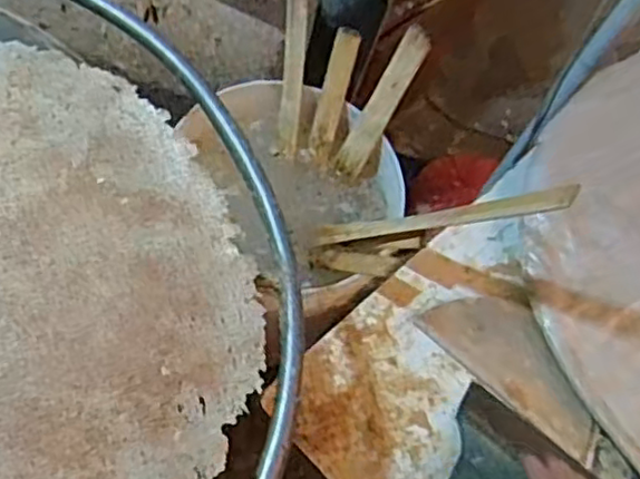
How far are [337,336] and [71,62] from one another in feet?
1.247

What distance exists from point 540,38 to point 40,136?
159.7 cm

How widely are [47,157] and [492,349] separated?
19.47 inches

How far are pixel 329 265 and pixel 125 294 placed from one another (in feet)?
1.073

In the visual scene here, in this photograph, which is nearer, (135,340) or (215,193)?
(135,340)

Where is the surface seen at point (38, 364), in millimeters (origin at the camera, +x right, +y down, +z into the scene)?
(-208, 93, 512)

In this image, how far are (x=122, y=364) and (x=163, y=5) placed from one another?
0.611 meters

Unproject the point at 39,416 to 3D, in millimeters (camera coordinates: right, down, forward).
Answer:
(-202, 127, 495)

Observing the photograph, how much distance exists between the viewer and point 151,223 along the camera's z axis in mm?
585

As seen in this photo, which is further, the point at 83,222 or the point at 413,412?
the point at 413,412

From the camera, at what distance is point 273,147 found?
36.77 inches

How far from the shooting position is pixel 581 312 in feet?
2.700

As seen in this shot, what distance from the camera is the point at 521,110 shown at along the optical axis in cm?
182.5

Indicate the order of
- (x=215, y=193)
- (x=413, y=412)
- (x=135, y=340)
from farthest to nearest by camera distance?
(x=413, y=412)
(x=215, y=193)
(x=135, y=340)

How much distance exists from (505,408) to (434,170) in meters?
0.982

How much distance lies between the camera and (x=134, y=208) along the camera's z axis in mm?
589

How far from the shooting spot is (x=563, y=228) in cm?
85.8

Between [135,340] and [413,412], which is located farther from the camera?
[413,412]

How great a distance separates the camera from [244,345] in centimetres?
55.1

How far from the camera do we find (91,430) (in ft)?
1.634

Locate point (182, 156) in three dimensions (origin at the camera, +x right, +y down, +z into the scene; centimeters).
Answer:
(-11.8, -7.0, 61.5)

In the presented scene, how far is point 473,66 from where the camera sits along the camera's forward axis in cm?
199.6

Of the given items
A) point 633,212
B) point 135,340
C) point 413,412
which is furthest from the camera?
point 633,212
